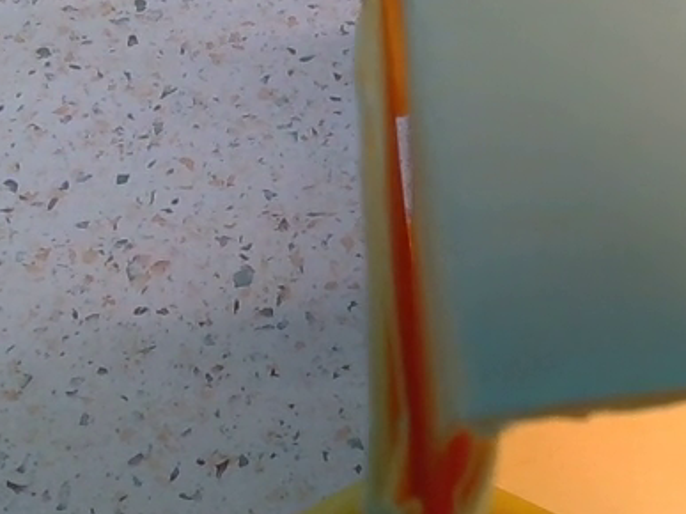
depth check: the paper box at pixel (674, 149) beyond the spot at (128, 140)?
No.
